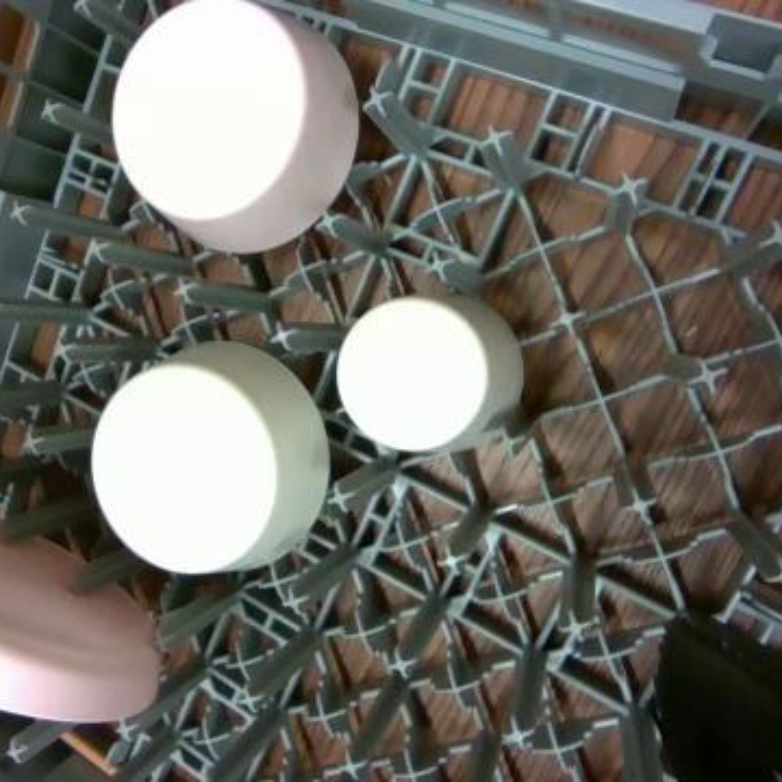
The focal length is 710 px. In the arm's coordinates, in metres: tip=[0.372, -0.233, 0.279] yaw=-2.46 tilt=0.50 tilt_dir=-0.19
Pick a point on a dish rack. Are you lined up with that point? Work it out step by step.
Dish rack: at (709, 185)
Where the gripper would land: (502, 433)
Offset right in the image ≈ 0.089 m
Offset up in the image ≈ 0.116 m
Image right, in the arm's axes = (cos(yaw), sin(yaw)) = (cos(-2.46), sin(-2.46)) = (-0.777, -0.630)
Image up, in the arm's axes = (-sin(yaw), cos(yaw)) = (0.630, -0.777)
Move = offset right × image right + offset up × image up = 0.089 × (-0.777, -0.630) + 0.116 × (0.630, -0.777) = (0.004, -0.146) m
Goal = tip + move = (0.372, -0.233) + (0.004, -0.146) = (0.376, -0.379) m
Length of the move = √(0.004² + (-0.146)²) = 0.146 m
Lined up (within 0.02 m)? 0.146 ≥ 0.02, so no
